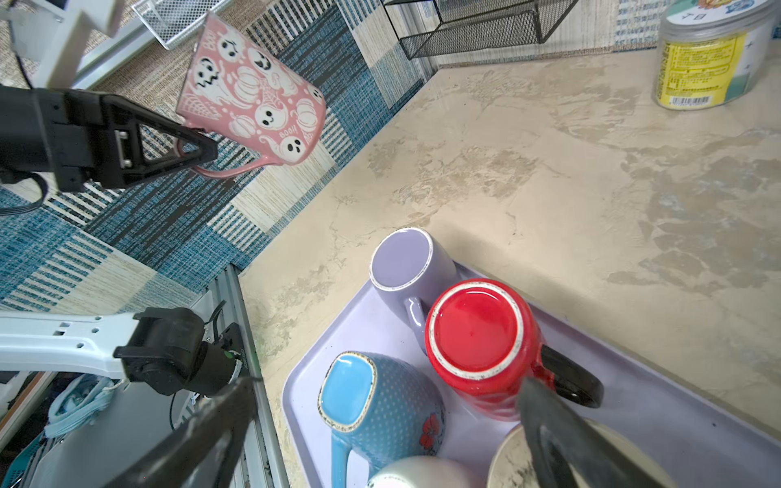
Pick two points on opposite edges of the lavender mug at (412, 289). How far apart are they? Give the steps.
True size: about 7.9 cm
Endpoints: (389, 308), (451, 259)
Size in the image = sqrt((451 - 389)^2 + (308 - 259)^2) = 79 px
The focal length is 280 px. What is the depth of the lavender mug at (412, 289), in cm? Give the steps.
Distance from the camera = focal length * true size / size in the image = 280 * 7.9 / 79 = 28.0 cm
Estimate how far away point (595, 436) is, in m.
0.067
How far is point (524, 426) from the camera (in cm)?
9.2
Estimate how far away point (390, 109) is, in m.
0.778
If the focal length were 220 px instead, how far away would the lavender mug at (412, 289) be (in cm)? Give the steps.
Distance from the camera = focal length * true size / size in the image = 220 * 7.9 / 79 = 22.0 cm
